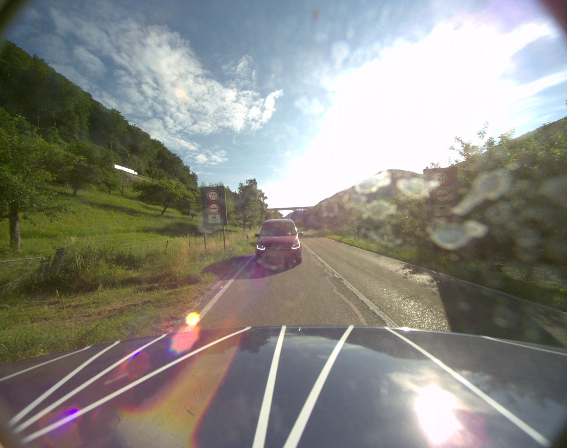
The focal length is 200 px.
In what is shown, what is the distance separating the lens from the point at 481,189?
880 centimetres

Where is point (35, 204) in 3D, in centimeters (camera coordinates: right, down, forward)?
(-1119, -97, 895)

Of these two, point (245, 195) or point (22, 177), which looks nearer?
point (22, 177)

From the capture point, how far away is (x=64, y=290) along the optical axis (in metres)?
5.24

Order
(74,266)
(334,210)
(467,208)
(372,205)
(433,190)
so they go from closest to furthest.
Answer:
(74,266), (433,190), (467,208), (334,210), (372,205)

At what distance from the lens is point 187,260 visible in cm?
815

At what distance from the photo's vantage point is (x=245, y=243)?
1530 cm

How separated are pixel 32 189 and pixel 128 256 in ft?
21.0

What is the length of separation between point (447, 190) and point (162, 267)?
10.7 metres

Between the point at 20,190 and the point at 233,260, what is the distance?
8396 millimetres

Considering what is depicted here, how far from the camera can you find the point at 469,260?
28.2 feet

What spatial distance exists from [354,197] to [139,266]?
42.5 m

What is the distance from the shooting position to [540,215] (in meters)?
4.55

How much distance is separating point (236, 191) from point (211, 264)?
25.6m

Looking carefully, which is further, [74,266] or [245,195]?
[245,195]

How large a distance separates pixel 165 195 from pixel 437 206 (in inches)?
1325

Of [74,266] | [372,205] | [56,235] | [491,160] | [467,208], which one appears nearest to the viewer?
[74,266]

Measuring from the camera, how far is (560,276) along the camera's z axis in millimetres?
7186

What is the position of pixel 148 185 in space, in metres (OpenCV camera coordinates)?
(-20.47, -6.17, 29.99)

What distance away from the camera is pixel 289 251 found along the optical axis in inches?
275

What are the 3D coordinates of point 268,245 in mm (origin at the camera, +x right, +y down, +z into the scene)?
(-589, 685, 7252)

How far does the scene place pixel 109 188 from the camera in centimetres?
2995

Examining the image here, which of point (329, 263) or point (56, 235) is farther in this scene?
point (56, 235)
